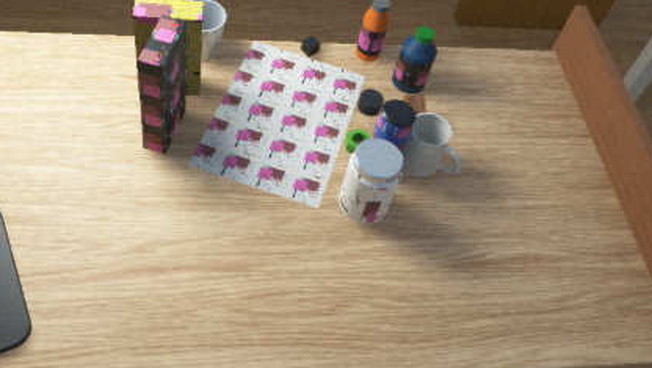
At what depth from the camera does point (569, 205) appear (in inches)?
45.99

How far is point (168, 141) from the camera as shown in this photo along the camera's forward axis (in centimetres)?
109.7

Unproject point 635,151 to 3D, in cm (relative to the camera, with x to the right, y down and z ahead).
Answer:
(49.7, -5.4, 114.0)

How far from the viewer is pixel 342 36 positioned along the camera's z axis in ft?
8.536

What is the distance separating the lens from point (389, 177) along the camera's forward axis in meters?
0.994

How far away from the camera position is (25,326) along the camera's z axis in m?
0.914

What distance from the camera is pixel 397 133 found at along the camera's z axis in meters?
1.049

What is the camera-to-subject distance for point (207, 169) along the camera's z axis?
3.604 feet

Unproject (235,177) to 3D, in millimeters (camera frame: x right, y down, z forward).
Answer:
(-137, -11, 1098)

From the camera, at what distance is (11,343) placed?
0.900m

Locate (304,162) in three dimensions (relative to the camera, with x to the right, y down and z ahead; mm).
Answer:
(-33, -36, 1135)

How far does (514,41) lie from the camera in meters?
2.736

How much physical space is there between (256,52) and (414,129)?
1.053ft

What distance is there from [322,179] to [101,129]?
1.153 ft
